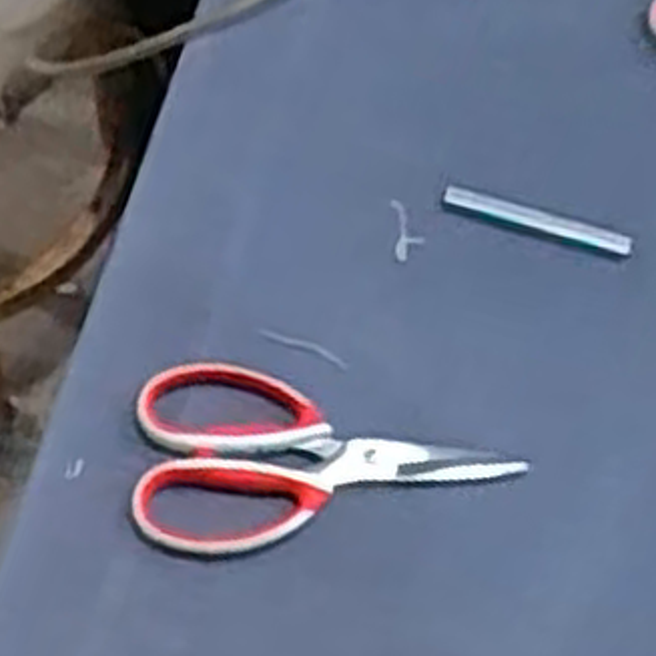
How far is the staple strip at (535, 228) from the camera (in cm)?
78.2
